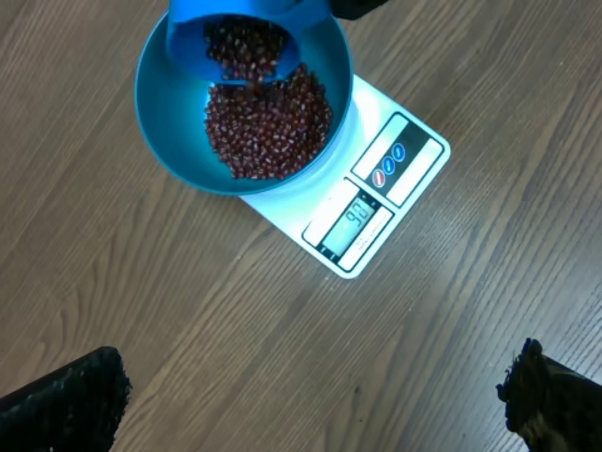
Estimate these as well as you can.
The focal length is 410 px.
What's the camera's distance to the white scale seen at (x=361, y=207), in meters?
0.360 meters

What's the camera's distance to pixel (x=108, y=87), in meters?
0.442 meters

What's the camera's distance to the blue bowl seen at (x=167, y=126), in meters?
0.337 meters

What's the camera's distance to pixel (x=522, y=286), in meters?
0.344 meters

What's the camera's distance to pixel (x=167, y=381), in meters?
0.404 meters

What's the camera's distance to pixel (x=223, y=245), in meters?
0.402 meters

